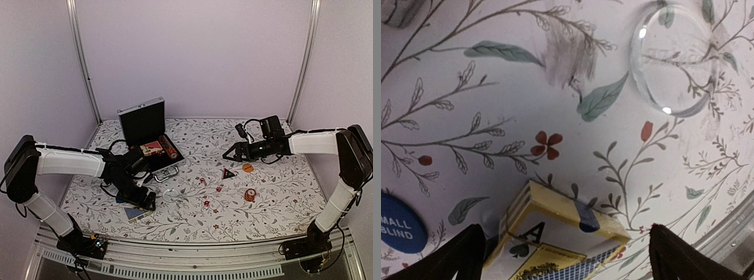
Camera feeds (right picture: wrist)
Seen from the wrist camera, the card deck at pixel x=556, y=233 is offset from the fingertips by 0.005 m to the left.
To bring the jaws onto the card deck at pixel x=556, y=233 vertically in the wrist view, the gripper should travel 0.011 m up.
